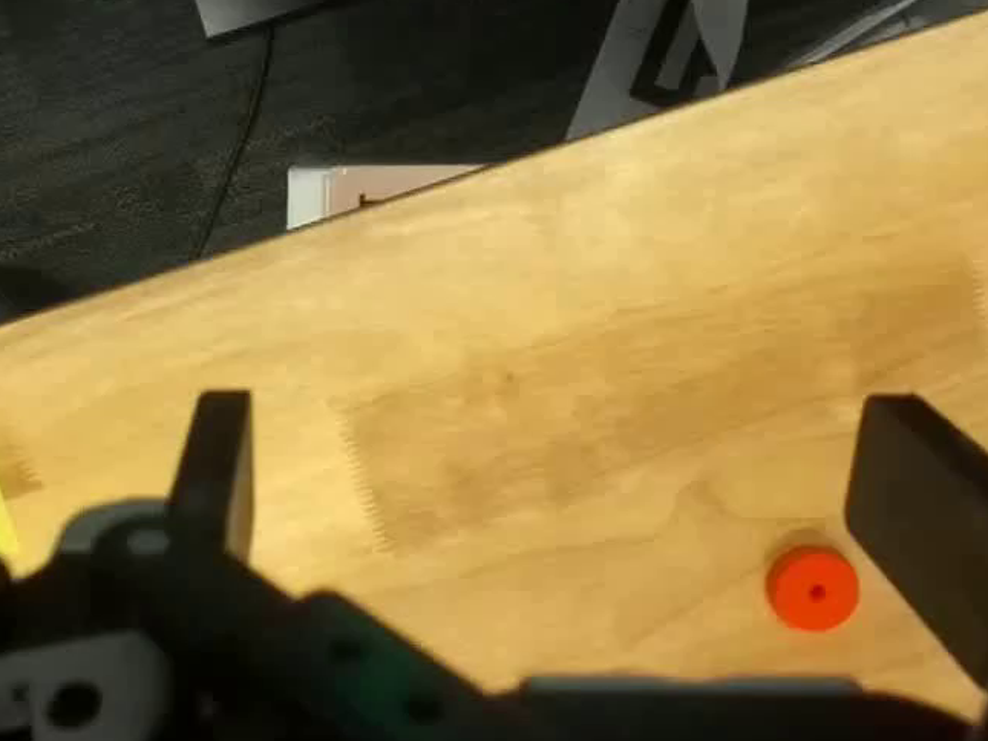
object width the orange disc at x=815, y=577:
3.9cm.
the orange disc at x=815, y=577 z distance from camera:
47.7cm.
